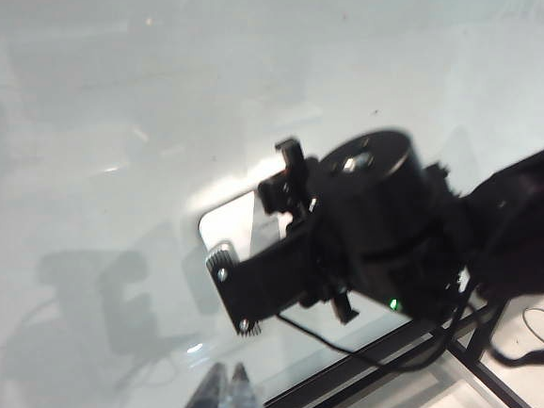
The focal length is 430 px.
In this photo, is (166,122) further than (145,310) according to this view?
No

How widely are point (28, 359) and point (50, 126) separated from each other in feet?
0.75

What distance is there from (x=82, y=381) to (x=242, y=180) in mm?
268

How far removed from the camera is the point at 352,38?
1.344ft

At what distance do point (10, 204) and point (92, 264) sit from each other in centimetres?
8.9

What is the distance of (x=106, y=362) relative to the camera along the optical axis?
0.45m

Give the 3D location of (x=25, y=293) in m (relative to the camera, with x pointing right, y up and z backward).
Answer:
(-0.208, -0.076, -0.361)

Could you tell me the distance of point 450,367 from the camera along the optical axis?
4.201ft

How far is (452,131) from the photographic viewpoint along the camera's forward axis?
0.58m

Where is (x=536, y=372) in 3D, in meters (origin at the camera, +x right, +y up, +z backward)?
(0.801, -0.510, -1.292)

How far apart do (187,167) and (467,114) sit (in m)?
0.40

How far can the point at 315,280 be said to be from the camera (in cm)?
34.5

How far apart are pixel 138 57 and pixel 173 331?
0.997 ft

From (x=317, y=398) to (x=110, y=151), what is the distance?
582 millimetres

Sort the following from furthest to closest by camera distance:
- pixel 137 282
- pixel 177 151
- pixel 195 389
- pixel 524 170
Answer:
pixel 195 389, pixel 137 282, pixel 177 151, pixel 524 170

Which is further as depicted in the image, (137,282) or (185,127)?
(137,282)

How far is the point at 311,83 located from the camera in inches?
16.16

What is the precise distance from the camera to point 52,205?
336 millimetres

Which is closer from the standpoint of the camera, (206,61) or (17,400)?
(206,61)

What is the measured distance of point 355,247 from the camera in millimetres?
255

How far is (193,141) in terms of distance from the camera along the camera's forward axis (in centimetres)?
37.4

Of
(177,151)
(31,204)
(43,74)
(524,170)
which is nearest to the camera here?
(524,170)

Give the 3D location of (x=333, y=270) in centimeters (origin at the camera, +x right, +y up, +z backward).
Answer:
(4.6, -5.0, -31.8)
